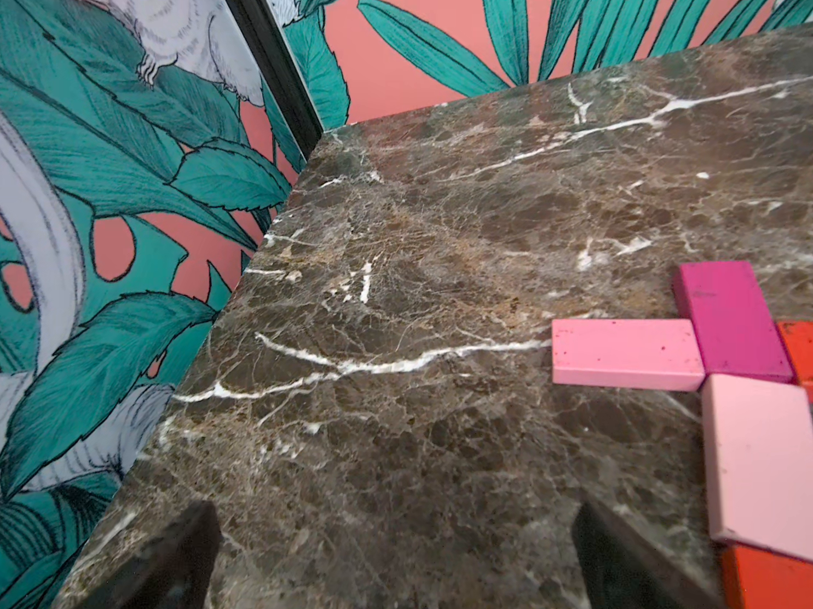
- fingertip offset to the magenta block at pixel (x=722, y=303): 16 cm to the right, 1 cm up and 10 cm forward
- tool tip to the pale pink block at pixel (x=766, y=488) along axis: 3 cm
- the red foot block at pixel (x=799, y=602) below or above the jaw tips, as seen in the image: below
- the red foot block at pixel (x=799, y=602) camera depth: 12 cm
